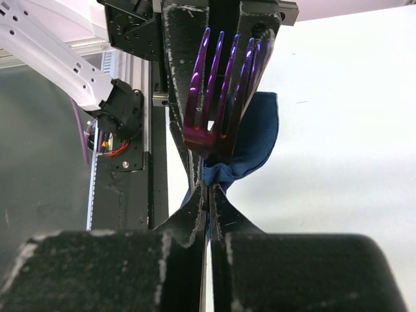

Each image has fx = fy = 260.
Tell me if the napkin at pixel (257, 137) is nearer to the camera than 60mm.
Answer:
Nope
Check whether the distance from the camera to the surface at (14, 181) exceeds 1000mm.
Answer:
Nope
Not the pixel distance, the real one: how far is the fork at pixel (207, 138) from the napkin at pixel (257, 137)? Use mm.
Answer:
Approx. 29mm
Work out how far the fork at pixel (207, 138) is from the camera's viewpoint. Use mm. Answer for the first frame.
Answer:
Approx. 113mm
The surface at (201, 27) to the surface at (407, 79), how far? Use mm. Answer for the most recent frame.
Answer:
Approx. 631mm
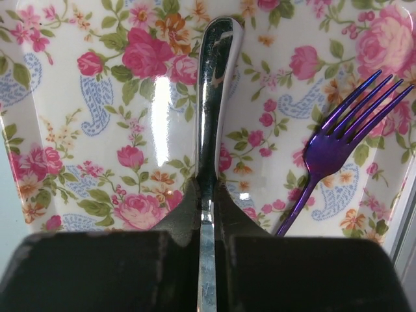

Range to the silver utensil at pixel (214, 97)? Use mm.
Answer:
Approx. 127mm
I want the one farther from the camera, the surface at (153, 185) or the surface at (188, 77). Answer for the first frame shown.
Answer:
The surface at (153, 185)
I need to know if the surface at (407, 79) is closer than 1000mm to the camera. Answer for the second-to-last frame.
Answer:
Yep
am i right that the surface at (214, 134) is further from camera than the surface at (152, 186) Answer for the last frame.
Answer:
Nope
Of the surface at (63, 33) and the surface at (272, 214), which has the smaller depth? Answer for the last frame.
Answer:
The surface at (63, 33)
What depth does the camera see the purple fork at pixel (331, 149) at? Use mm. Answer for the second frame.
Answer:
Approx. 137mm
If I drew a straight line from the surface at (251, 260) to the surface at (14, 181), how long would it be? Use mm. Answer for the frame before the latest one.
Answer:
Approx. 707mm
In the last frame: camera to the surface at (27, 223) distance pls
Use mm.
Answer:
Approx. 156mm
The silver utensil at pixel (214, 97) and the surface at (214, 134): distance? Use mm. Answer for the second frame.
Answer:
Approx. 19mm
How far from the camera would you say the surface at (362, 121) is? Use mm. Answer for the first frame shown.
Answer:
Approx. 538mm
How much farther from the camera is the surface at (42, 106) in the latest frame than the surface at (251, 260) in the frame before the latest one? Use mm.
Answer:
110mm
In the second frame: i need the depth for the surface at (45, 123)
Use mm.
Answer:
Approx. 146mm
